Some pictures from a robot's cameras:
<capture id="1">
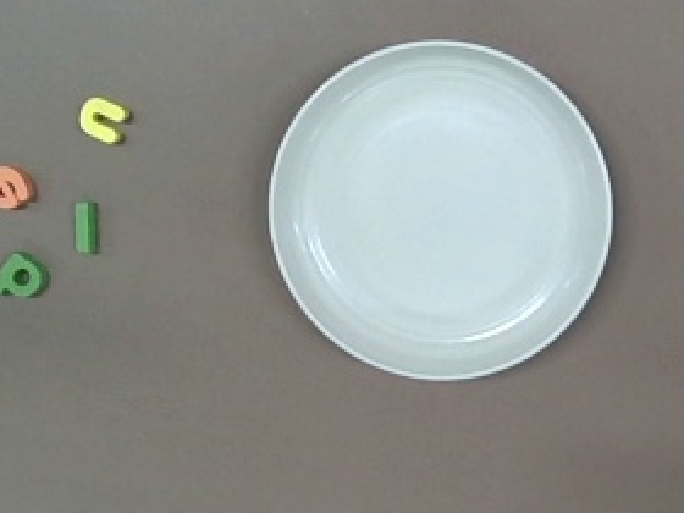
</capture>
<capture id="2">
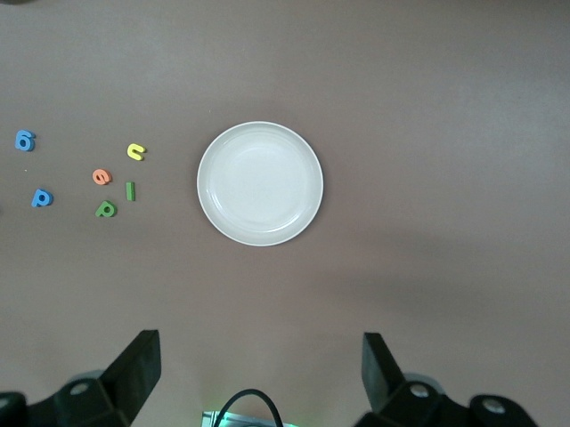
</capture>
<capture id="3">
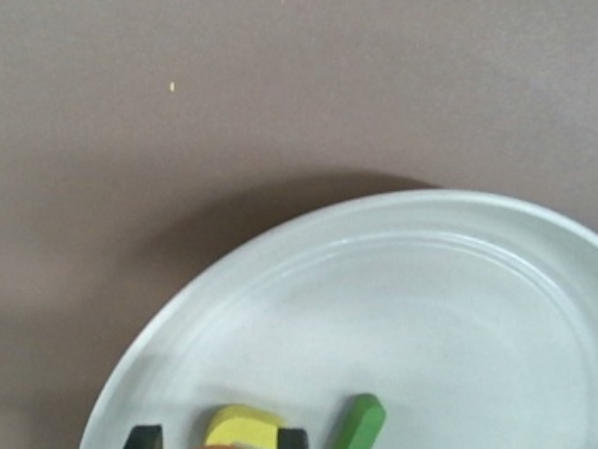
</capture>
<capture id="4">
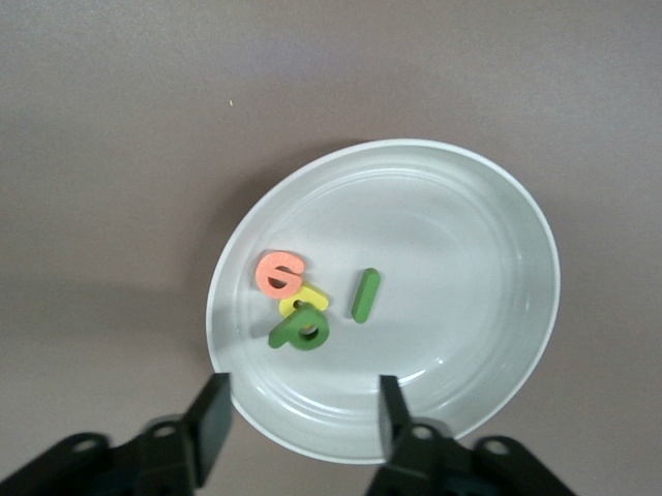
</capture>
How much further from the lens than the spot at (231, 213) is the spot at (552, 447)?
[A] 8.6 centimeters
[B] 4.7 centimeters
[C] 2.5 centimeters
A

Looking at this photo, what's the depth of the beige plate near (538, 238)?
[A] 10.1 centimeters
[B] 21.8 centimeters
B

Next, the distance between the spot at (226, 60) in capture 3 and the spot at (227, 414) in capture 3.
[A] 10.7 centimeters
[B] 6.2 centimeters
A

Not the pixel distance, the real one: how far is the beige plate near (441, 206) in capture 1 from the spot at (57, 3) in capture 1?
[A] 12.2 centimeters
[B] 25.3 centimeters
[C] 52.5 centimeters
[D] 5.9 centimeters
B

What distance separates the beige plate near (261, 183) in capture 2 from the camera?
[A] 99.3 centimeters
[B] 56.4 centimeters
B

